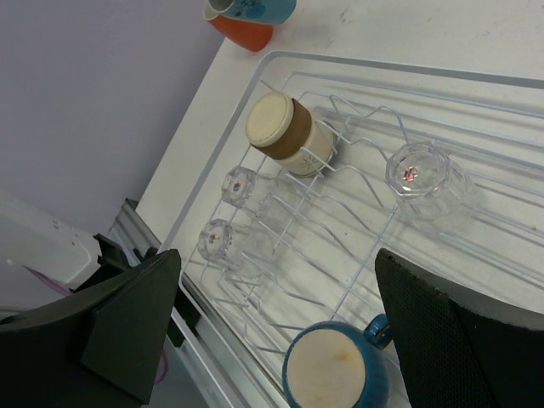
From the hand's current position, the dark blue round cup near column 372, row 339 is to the right.
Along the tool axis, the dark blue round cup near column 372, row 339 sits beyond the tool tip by 0.3 inches.
